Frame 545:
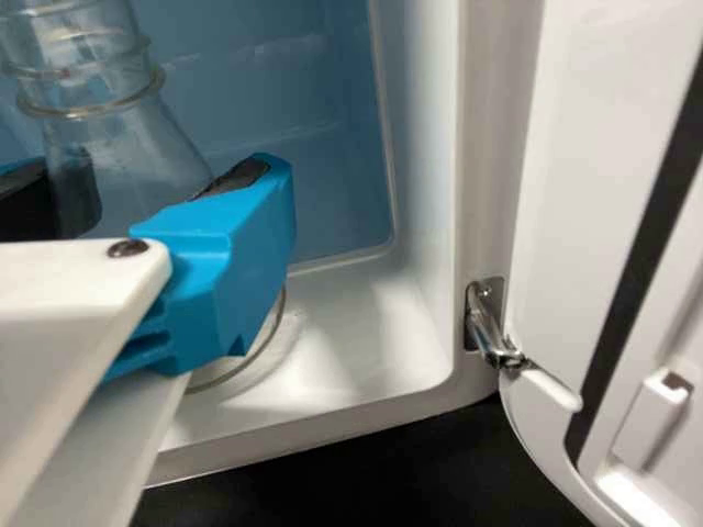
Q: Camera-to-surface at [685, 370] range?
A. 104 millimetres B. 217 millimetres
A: A
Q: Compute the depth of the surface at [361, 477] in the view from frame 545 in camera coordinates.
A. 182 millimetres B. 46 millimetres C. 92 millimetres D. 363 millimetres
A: A
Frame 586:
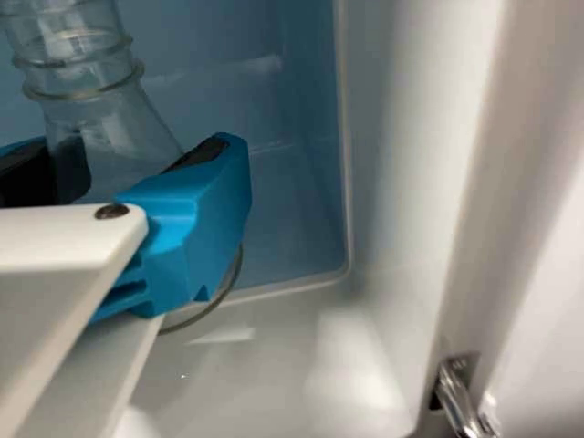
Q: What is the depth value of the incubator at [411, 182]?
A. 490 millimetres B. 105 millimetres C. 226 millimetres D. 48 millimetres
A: B
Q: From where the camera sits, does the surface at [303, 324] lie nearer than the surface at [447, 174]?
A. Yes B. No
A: B
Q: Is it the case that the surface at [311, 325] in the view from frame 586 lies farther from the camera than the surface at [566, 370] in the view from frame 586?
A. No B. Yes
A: B
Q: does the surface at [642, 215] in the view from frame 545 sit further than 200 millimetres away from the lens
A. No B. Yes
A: A
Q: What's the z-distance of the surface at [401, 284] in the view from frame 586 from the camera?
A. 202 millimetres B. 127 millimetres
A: B
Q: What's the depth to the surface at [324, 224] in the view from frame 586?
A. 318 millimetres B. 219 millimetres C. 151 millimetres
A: B
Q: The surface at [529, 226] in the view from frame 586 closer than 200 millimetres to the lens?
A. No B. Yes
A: B
